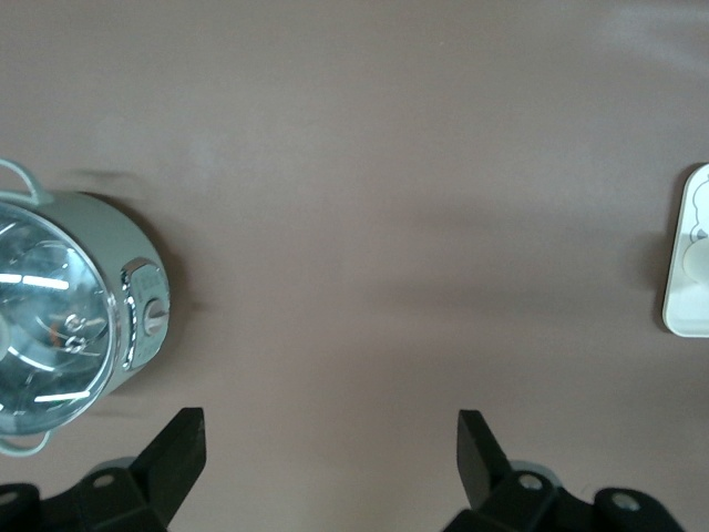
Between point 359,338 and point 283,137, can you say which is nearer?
point 283,137

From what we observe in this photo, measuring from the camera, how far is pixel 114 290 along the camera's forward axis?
1.361 feet

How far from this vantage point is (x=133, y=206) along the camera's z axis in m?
0.527

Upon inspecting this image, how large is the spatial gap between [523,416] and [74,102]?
0.694 metres

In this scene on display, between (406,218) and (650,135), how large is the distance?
1.028 ft

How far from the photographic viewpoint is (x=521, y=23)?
492mm

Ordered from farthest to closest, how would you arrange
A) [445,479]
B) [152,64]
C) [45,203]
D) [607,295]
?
[445,479], [607,295], [152,64], [45,203]

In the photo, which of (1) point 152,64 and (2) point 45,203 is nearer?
(2) point 45,203

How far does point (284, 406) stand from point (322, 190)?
0.293 m

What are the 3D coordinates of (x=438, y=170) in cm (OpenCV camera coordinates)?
(9.7, -12.2, 52.2)

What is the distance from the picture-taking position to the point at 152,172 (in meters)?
0.519

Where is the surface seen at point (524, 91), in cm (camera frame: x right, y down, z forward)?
(19.7, -21.3, 50.6)

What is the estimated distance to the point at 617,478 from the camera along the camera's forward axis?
1.988ft

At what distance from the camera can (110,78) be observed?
1.634 ft

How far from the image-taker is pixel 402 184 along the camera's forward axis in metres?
0.525

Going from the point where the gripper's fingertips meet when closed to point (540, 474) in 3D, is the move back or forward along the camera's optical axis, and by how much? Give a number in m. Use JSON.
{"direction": "back", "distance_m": 0.057}

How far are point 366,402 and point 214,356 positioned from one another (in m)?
0.212

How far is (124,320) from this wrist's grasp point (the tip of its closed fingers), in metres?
0.343

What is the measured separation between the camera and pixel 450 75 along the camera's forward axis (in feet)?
1.646

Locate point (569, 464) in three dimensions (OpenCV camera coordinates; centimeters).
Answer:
(29.9, 27.4, 60.1)

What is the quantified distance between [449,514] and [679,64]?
0.654 m

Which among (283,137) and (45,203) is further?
(283,137)

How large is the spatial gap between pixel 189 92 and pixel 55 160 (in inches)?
7.28

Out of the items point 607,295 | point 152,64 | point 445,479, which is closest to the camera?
point 152,64

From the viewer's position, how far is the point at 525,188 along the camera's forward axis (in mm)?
528

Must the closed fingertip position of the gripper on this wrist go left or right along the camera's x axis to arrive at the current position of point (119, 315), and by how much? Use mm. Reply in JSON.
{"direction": "left", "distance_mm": 224}

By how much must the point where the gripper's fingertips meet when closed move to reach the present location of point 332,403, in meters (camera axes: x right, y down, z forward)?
(-0.024, 0.118, 0.416)
